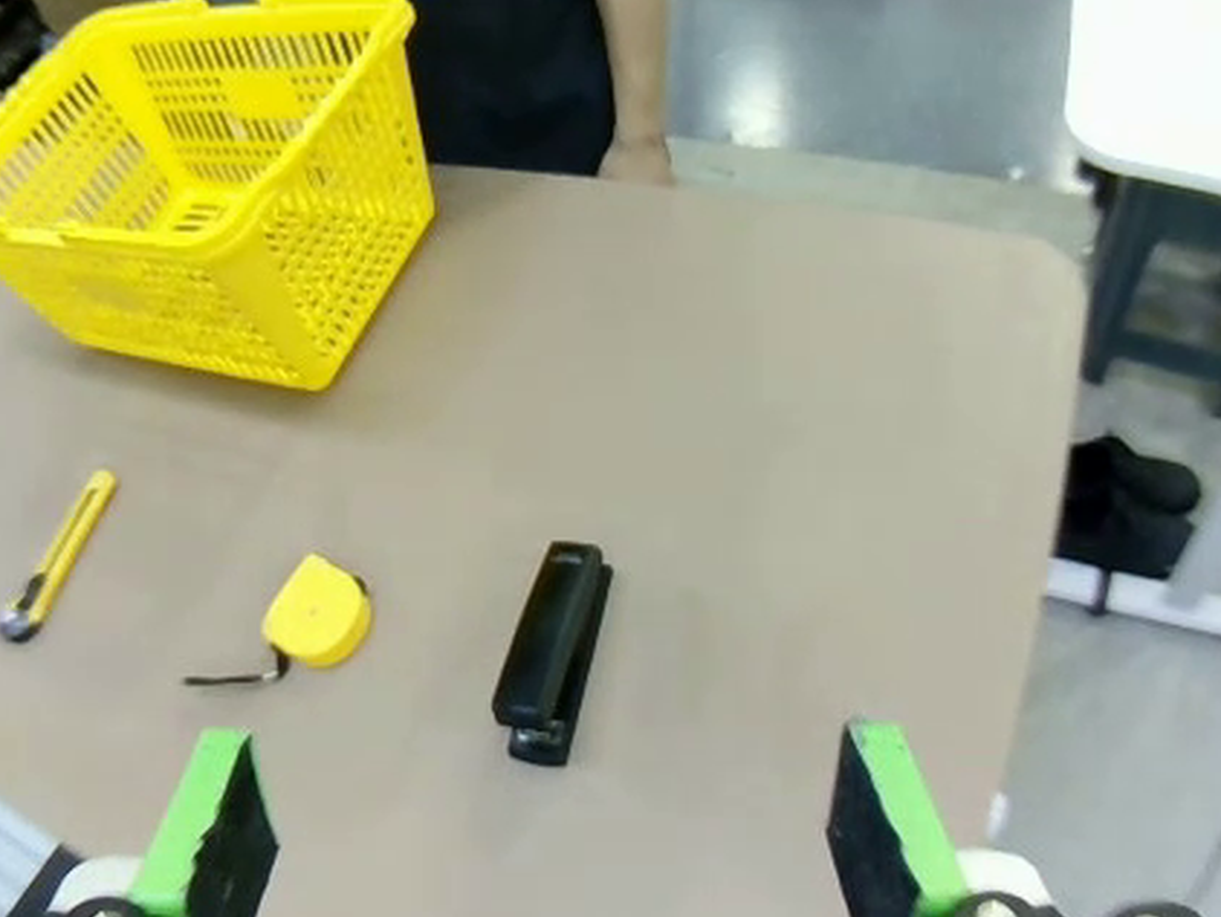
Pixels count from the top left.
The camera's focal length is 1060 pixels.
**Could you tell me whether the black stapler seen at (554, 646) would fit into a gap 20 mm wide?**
No.

